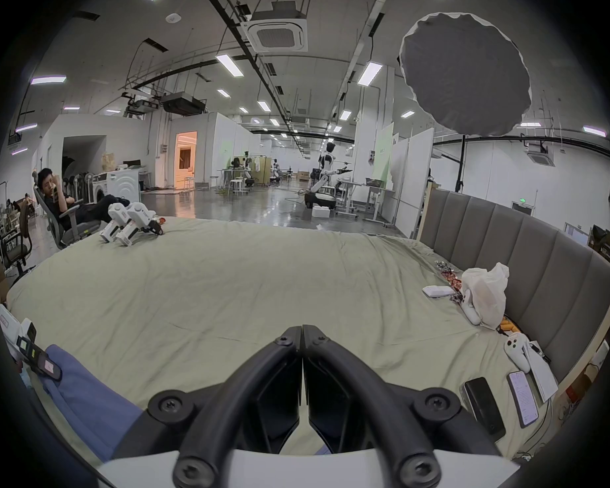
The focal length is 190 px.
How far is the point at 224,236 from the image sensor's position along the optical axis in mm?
809

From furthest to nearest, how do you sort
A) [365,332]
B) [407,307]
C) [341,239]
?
[341,239]
[407,307]
[365,332]

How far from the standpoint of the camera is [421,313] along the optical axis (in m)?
0.427

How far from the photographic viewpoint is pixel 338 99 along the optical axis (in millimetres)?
5740

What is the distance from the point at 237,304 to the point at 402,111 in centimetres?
802.6

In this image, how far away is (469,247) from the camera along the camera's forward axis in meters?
0.629

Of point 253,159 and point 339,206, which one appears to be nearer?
point 339,206

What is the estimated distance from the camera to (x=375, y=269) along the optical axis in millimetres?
654

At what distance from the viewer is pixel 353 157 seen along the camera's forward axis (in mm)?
5365

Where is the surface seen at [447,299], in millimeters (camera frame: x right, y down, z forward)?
(467, 182, 485)

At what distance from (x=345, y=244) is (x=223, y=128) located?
7486mm

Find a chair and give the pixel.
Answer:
[51,213]

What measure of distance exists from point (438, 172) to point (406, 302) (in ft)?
30.444

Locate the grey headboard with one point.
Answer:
[504,248]

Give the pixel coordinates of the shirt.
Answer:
[89, 396]

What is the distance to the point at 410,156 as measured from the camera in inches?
106.74

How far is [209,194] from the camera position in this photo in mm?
5062

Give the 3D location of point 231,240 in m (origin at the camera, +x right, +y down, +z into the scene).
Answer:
(-0.319, -0.015, 0.769)

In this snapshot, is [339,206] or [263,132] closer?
[339,206]

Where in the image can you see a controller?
(519, 348)

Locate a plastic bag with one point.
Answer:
(483, 293)

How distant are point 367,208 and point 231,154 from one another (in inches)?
223.39
